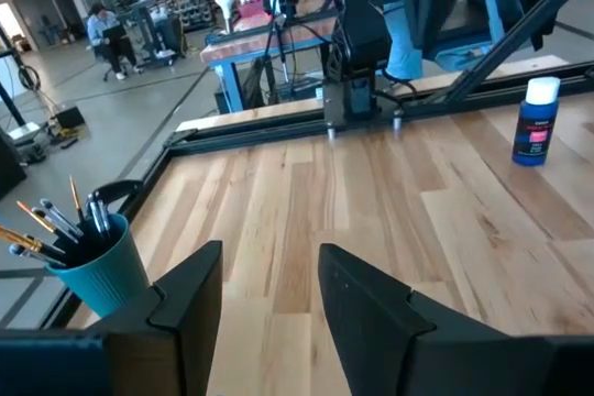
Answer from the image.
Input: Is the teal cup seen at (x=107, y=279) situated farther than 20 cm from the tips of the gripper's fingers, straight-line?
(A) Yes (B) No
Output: (A) Yes
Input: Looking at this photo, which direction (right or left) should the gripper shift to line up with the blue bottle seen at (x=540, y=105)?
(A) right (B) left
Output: (A) right
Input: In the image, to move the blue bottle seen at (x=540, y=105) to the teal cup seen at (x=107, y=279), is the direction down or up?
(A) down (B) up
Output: (A) down
